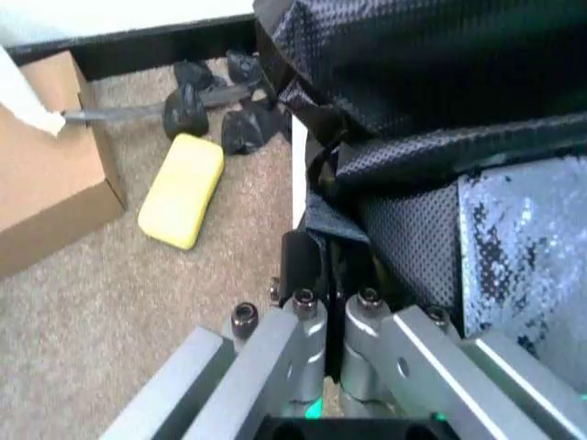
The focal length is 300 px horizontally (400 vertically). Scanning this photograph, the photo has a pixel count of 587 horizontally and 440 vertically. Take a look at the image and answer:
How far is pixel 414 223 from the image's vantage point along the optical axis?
10.4 centimetres

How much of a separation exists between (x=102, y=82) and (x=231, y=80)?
0.667 feet

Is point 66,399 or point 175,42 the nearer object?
point 66,399

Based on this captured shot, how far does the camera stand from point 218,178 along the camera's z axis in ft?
1.355

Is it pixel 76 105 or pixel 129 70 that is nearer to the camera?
pixel 76 105

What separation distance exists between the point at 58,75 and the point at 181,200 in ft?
0.704

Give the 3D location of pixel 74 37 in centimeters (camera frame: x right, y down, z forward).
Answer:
(-31.4, -20.0, 43.0)

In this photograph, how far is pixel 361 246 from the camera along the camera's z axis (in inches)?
4.57

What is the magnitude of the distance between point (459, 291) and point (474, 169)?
0.030 metres

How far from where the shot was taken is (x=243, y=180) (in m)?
0.415

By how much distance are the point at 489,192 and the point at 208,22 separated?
1.556ft

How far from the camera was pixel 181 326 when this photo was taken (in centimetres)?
33.8

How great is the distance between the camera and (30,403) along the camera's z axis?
30.0cm

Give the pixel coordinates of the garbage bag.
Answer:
[440, 137]

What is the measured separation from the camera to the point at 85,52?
442 mm

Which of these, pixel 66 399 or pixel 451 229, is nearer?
pixel 451 229

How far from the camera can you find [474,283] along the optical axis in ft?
0.311

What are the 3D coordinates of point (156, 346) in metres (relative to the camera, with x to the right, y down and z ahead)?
(-0.149, 0.104, 0.329)
